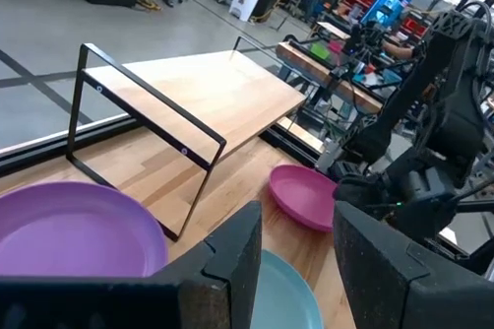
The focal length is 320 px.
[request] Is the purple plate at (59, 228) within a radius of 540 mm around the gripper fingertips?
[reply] yes
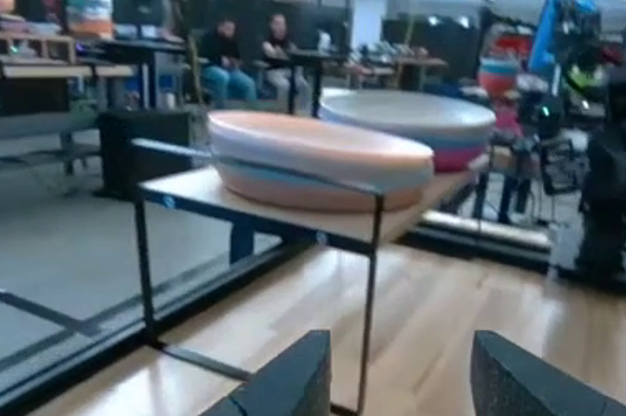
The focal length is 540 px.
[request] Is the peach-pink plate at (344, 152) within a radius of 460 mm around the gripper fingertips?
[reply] yes
